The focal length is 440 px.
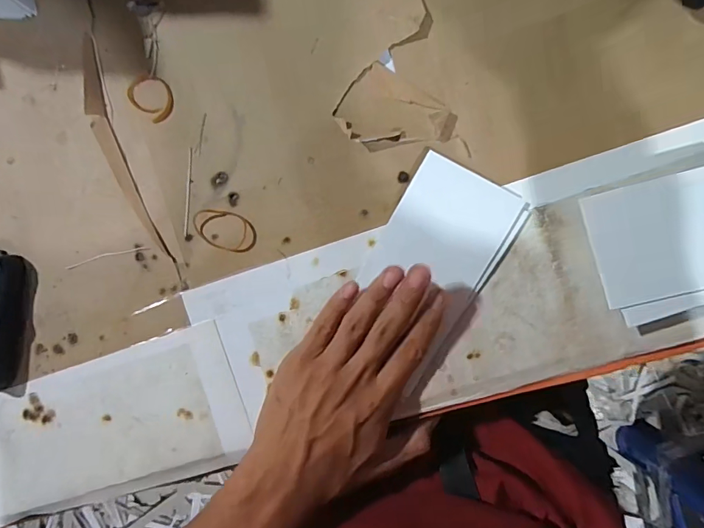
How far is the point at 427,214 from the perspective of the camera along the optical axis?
317mm

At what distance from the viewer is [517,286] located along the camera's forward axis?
32.4 centimetres

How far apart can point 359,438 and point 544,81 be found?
0.282 metres

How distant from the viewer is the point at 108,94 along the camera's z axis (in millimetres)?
324

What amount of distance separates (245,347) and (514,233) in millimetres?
214

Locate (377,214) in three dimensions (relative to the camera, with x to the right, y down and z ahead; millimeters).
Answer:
(18, -36, 325)

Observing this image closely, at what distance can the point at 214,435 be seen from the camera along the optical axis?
0.330 m

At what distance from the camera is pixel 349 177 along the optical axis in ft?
1.068

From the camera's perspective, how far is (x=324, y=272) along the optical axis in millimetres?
327

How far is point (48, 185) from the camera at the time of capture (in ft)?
1.070

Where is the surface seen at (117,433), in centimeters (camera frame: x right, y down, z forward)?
(-18.5, 13.4, 33.0)

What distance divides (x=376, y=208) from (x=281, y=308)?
0.104 meters

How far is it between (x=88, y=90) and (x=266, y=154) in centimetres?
14.8

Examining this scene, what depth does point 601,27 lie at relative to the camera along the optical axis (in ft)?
1.054

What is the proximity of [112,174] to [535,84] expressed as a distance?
32.0 cm

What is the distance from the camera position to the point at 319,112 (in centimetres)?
32.1

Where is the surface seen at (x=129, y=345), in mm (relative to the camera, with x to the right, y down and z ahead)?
(-174, 64, 326)

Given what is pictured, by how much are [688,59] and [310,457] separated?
14.41 inches
